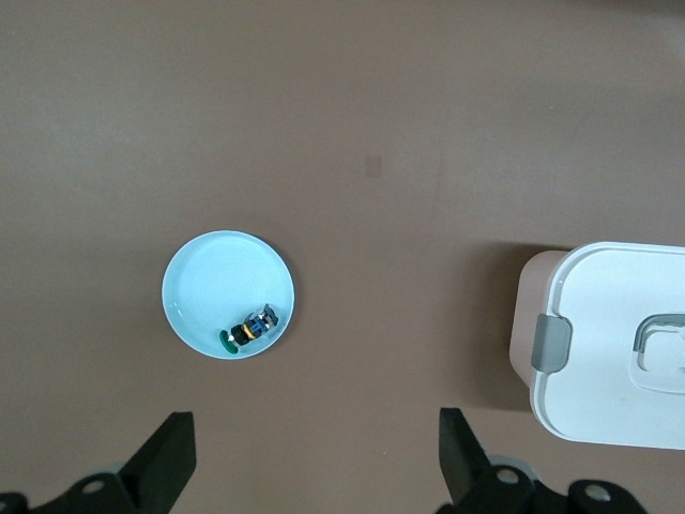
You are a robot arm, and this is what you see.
[request] 10 inches: is the spot seen at (249, 327) farther than that from the camera? Write 1 for yes and 0 for no.
[reply] 1
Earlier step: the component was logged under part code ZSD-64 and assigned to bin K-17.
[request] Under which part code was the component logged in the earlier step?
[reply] The component was logged under part code ZSD-64.
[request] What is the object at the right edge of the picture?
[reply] It is a white lidded container with a grey latch and a grey handle.
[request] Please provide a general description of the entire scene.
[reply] The view looks down on a plain brownish surface with two dark gripper fingers at the bottom edge. A round light blue plate holding a small component with a green end lies to the left. A white lidded container with grey latches is partly visible at the right edge.
[request] Which is nearer to us in this shot, the box seen at (615, 343) or the blue plate seen at (209, 272)?
[reply] The box
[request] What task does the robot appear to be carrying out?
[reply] The robot appears to be handling a small object in a pick-and-place task.
